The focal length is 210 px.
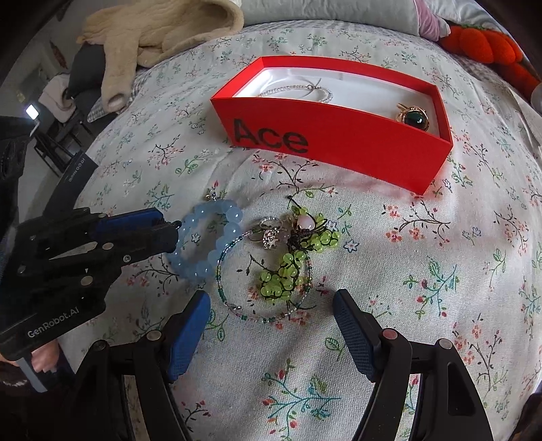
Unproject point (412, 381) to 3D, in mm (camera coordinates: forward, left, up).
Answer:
(80, -83, -84)

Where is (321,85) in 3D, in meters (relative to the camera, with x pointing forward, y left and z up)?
(0.149, -0.045, 0.140)

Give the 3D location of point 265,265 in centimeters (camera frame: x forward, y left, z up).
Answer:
(13.2, 0.4, -1.7)

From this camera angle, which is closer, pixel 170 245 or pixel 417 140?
pixel 417 140

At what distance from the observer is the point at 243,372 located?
0.339ft

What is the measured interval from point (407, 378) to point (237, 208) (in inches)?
5.48

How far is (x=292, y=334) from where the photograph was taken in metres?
0.11

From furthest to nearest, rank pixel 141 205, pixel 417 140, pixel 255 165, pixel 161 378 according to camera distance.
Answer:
pixel 141 205 → pixel 255 165 → pixel 417 140 → pixel 161 378

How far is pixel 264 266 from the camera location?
5.22 inches

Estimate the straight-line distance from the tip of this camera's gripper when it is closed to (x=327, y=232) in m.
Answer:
0.05

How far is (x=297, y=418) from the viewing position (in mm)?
84

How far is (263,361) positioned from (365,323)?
6.2cm

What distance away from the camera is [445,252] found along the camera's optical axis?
0.10 meters

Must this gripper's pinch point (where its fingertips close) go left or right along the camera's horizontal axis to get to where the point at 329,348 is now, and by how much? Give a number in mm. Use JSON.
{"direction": "right", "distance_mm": 30}

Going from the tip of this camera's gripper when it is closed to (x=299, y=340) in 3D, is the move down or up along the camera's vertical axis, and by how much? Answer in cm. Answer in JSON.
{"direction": "down", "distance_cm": 2.0}

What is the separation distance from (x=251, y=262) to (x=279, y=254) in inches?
0.75

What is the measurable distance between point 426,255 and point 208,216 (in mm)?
166

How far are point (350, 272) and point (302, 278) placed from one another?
30 mm

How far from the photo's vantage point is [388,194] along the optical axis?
5.08 inches

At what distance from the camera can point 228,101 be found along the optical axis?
0.435 feet

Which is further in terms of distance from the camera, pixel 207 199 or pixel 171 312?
pixel 207 199

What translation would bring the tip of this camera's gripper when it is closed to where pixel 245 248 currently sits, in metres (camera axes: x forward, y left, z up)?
(0.010, 0.019, 0.030)

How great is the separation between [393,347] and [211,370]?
10.3cm

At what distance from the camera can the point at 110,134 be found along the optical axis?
319mm

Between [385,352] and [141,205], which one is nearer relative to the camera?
[385,352]

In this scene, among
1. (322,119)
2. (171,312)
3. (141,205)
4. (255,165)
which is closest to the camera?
(322,119)

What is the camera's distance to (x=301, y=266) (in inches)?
4.75
